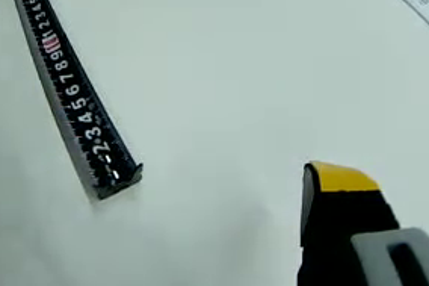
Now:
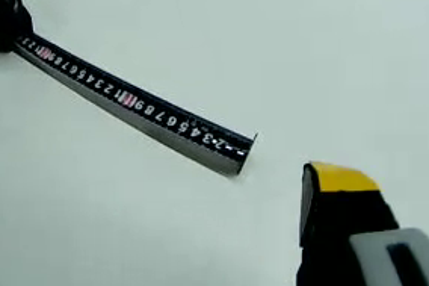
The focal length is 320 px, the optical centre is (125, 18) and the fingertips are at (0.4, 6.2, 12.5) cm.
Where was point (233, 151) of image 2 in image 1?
[108, 168]
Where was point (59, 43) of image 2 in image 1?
out of view
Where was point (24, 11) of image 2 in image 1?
out of view
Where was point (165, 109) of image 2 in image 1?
[75, 73]
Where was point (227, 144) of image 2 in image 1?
[108, 154]
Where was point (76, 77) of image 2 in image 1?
[27, 1]
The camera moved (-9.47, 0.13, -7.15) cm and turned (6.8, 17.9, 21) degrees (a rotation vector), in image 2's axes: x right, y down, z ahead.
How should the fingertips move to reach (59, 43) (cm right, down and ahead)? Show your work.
In image 1: out of view, so can't triangulate
Depth ≈ 31.9 cm
Right of the camera = (x - centre x) * depth / focal length = (59 - 125) * 31.9 / 320 = -6.6 cm
Down from the camera = (y - centre y) * depth / focal length = (43 - 18) * 31.9 / 320 = 2.5 cm
From the fingertips = (right, down, depth) - fingertips = (-6.6, 2.5, 31.9) - (0.4, 6.2, 12.5) = (-7.0, -3.7, 19.4) cm
Would the fingertips close on that exact spot? no
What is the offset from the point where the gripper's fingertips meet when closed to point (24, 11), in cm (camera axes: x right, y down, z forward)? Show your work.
In image 1: out of view, so can't triangulate
Depth ≈ 31.4 cm
Right of the camera ≈ -10.2 cm
Down from the camera ≈ -0.8 cm
From the fingertips = (right, down, depth) - fingertips = (-10.2, -0.8, 31.4) - (0.4, 6.2, 12.5) = (-10.6, -7.0, 18.9) cm
Would the fingertips close on that exact spot? no
